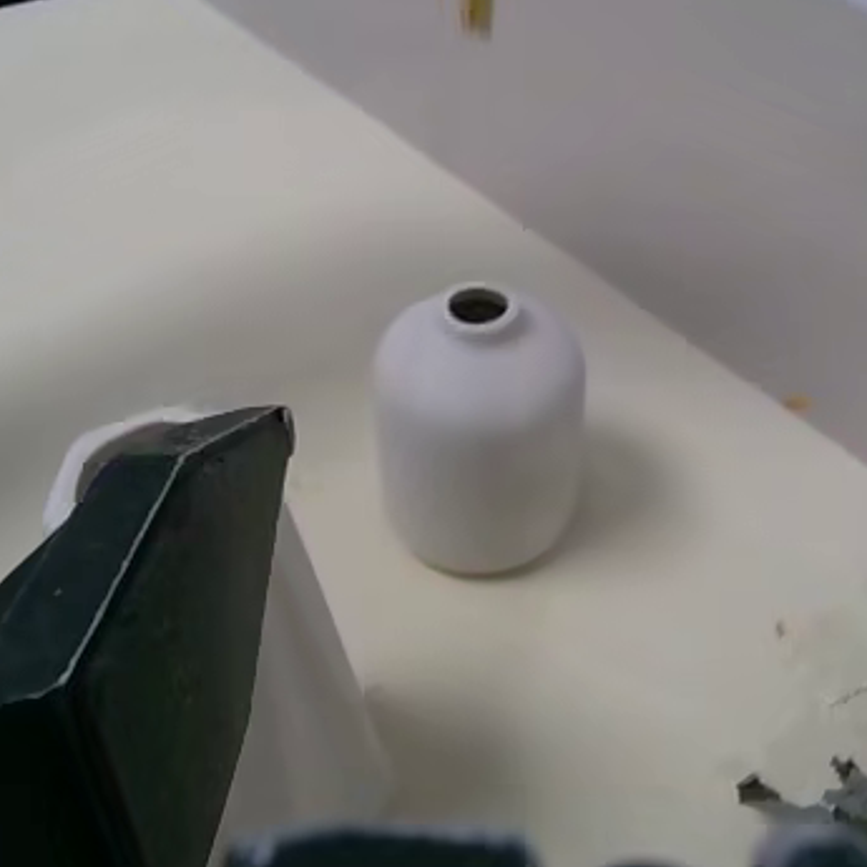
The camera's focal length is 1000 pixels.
Input: I'm curious how long the round vase seen at 478,423 is. Report lengths in millimetres. A rough figure will do. Just the number.
Output: 104
Input: Width across the round vase seen at 478,423, please. Report lengths in millimetres. A rough figure will do. Just the number.
Output: 68
